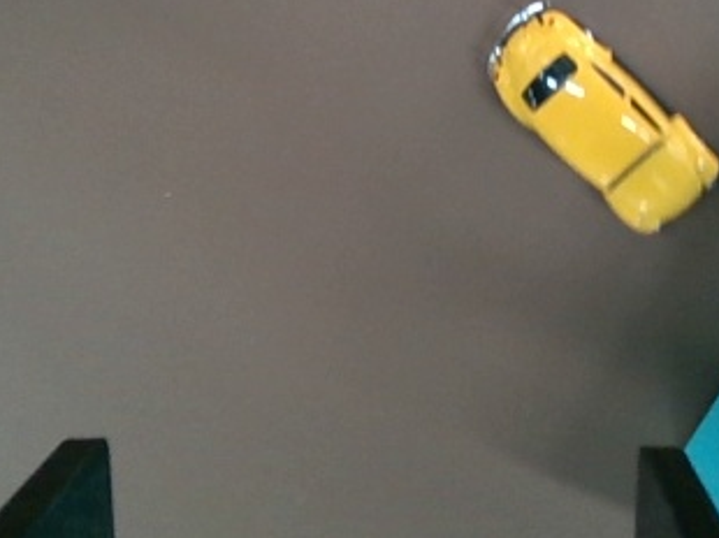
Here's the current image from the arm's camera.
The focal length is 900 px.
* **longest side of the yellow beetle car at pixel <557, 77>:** 108 mm.
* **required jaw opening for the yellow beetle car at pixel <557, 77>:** 44 mm.
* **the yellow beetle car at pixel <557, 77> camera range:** 364 mm.
